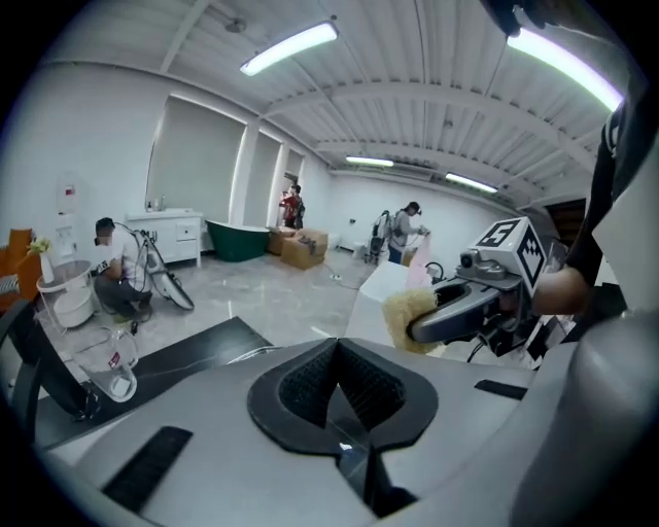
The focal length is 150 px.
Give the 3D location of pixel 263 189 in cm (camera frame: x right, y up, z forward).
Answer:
(-156.1, 161.6, 309.9)

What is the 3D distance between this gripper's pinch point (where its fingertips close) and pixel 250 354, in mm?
259

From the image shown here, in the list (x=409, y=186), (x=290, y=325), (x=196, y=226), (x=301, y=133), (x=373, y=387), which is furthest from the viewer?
(x=409, y=186)

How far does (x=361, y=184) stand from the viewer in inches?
179.08

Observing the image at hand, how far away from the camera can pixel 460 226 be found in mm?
3526

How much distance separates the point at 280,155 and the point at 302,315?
3505mm

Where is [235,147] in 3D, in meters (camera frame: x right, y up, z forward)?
(-1.814, 2.128, 2.209)

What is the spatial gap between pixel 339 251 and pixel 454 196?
12.270ft

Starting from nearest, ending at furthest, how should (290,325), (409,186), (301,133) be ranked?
(290,325) < (301,133) < (409,186)

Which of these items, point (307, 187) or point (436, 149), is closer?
point (436, 149)

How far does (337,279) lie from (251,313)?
1589mm

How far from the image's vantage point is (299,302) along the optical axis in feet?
5.923

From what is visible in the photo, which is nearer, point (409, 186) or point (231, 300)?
point (231, 300)

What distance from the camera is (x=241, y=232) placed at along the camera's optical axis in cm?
222.2

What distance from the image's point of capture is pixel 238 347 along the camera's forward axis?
0.877ft

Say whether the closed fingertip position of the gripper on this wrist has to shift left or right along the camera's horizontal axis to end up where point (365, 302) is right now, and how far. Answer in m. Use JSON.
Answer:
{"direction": "right", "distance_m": 0.221}

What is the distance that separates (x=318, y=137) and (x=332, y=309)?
3.868 m

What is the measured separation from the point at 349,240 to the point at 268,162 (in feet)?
10.717

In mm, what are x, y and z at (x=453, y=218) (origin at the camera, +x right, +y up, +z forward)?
(3264, 1209, 3576)

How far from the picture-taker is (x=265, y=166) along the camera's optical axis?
9.534 ft

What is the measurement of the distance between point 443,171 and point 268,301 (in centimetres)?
457.0

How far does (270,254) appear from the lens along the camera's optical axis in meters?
3.141

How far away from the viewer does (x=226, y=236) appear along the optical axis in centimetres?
208.6

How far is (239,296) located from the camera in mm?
1572

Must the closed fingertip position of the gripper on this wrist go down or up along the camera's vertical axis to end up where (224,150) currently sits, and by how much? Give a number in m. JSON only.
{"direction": "up", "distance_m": 2.034}

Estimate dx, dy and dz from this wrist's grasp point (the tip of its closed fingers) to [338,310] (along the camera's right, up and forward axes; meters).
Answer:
(0.045, -0.516, 1.712)

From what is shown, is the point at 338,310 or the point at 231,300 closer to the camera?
the point at 231,300
